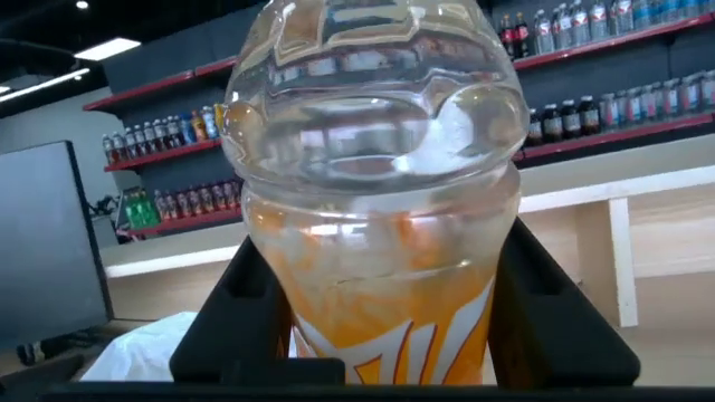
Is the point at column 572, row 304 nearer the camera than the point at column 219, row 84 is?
yes
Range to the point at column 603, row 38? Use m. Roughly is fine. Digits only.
1.4
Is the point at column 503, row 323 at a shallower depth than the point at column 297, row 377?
no
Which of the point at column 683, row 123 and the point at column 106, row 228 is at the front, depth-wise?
point at column 683, row 123
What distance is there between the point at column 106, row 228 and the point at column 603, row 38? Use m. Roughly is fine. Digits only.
3.2
